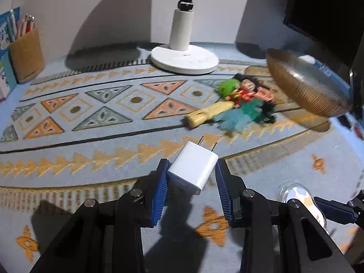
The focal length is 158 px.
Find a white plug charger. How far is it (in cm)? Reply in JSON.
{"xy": [192, 168], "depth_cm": 10.1}
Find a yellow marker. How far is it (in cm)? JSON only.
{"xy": [200, 117], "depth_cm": 19.7}
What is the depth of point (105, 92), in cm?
22.6
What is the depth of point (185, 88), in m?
0.265
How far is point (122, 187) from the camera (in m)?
0.132
